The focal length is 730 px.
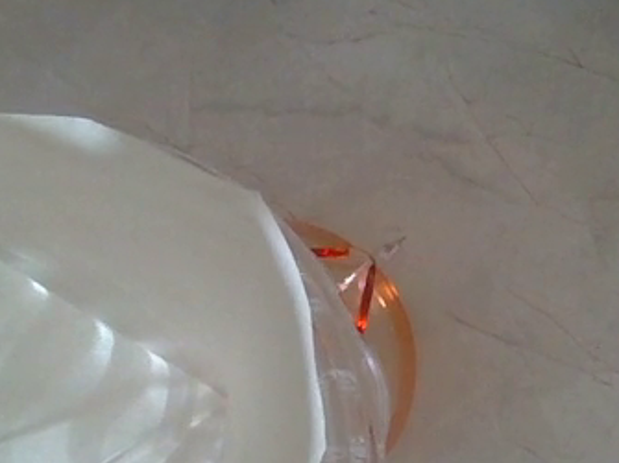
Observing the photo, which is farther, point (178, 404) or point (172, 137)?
point (172, 137)

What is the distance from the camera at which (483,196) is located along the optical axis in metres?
0.27

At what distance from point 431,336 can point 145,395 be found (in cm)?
12.9

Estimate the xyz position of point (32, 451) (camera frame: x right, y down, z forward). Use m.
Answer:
(-0.061, 0.048, 0.153)

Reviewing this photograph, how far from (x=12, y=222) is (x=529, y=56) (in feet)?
0.67

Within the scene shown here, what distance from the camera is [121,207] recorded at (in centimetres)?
12.4

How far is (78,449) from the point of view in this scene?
158mm

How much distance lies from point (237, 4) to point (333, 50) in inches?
1.70

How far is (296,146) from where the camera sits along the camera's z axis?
0.923 ft

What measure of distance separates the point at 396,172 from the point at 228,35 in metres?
0.09

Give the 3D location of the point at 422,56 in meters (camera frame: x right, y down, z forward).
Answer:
(0.041, -0.064, 0.276)

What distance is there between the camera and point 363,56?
0.920 feet

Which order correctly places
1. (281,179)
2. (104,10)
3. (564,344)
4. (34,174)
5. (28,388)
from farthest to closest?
(104,10) > (281,179) > (564,344) > (28,388) > (34,174)

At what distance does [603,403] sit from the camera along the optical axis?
0.826 ft

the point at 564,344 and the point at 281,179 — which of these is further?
the point at 281,179

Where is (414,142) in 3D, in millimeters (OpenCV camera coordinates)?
(38, -32, 274)

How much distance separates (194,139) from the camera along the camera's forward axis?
0.29 m

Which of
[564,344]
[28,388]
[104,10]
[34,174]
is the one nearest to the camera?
[34,174]

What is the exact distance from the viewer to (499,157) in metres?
0.27

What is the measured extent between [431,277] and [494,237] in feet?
0.09

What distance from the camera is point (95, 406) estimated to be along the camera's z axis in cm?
16.0

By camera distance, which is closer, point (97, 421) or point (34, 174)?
point (34, 174)
